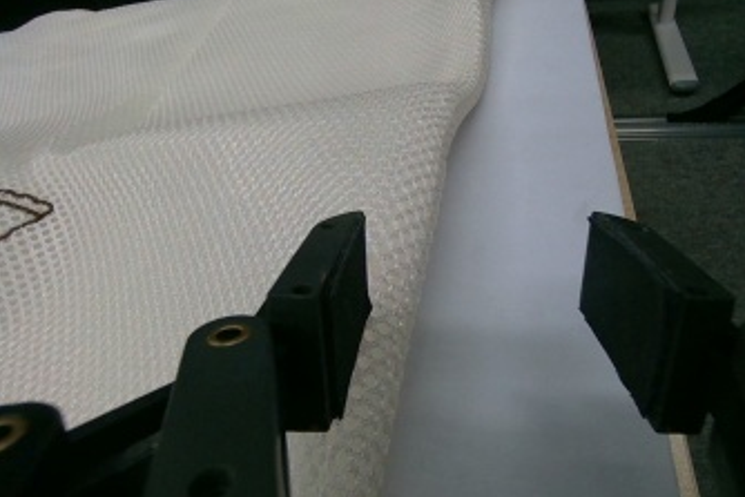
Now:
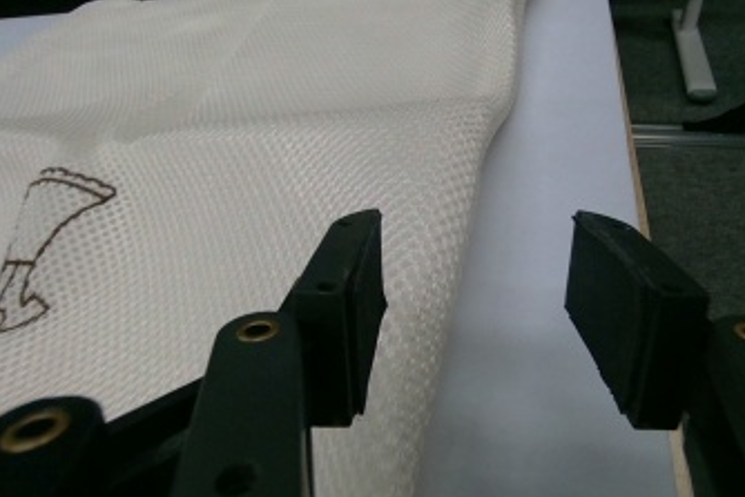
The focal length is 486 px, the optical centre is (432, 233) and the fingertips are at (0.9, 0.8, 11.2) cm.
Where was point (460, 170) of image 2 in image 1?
[420, 158]
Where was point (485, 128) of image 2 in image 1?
[448, 113]
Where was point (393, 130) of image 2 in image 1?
[346, 120]
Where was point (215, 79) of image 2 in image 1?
[169, 84]
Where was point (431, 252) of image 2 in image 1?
[386, 251]
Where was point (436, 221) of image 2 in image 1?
[392, 216]
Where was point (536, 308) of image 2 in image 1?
[516, 307]
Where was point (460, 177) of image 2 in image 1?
[420, 166]
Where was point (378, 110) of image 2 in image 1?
[333, 102]
